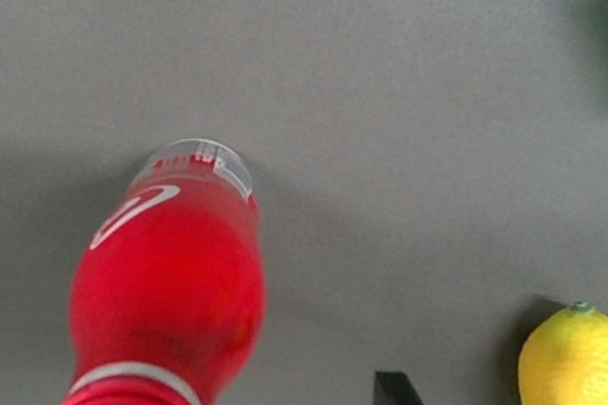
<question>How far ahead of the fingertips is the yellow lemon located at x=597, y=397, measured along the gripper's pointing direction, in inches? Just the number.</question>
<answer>3.5</answer>
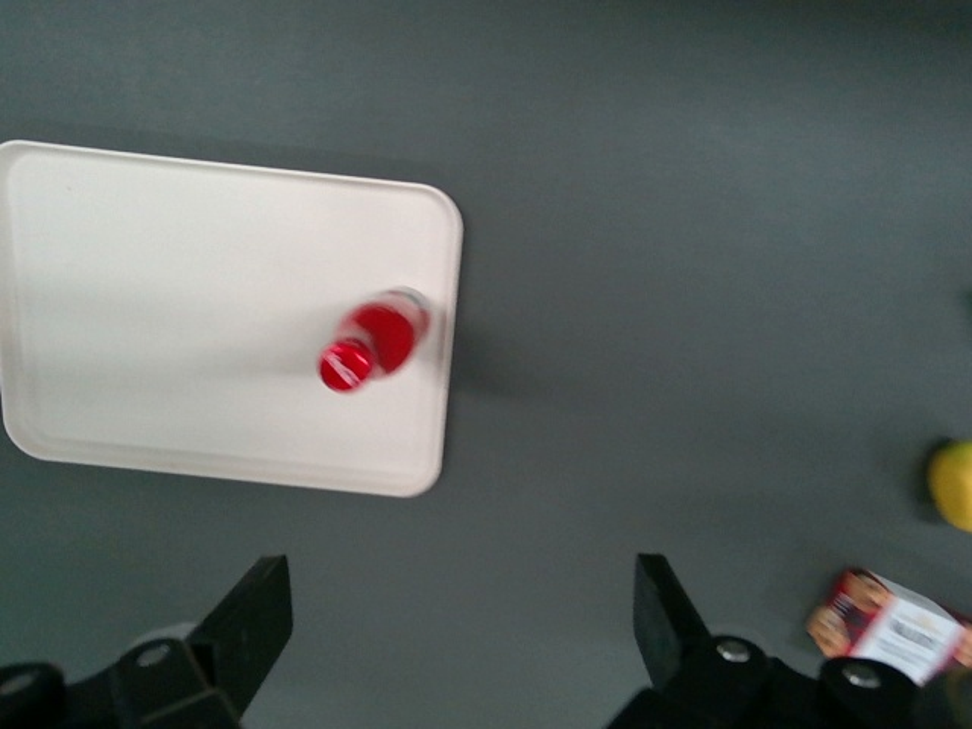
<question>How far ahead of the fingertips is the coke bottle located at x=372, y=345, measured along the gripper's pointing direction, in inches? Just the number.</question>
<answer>7.1</answer>
